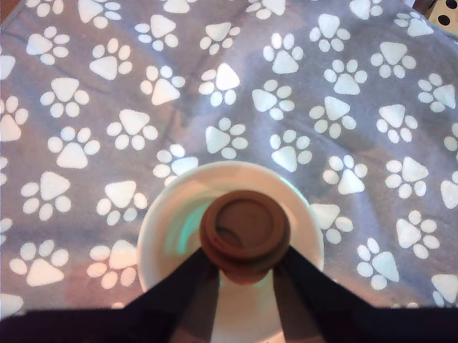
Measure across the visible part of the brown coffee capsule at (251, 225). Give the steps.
True size ≈ 2.7 cm
Endpoints: (214, 264), (275, 201)
Size in the image = √((275 - 214)² + (264 - 201)²) = 88 px
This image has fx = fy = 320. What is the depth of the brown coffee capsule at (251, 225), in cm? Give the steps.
Depth = focal length · true size / size in the image = 320 · 2.7 / 88 = 9.8 cm
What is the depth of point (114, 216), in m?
0.218
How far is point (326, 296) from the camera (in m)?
0.083
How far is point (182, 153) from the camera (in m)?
0.230
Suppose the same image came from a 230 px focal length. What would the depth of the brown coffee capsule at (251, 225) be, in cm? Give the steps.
Depth = focal length · true size / size in the image = 230 · 2.7 / 88 = 7.1 cm
